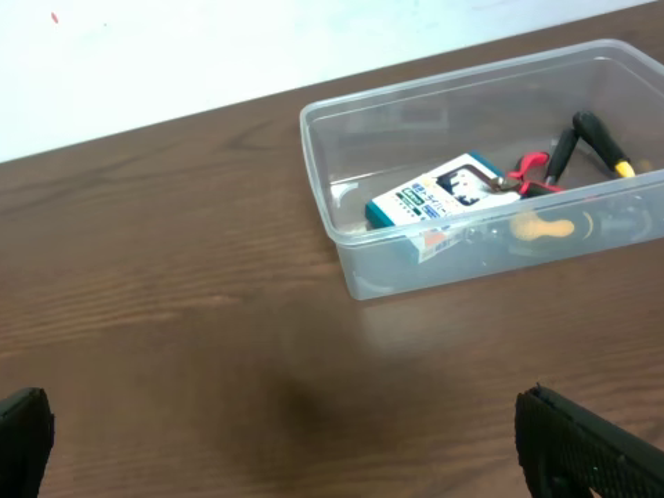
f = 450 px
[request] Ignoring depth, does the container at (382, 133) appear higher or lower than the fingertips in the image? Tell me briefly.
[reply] In the image, the container at (382, 133) appears higher than the fingertips.
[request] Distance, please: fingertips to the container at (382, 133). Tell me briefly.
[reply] My estimate: 41.3 centimetres.
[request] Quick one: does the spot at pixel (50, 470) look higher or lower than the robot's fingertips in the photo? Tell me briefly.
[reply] In the photo, the spot at pixel (50, 470) appears lower than the robot's fingertips.
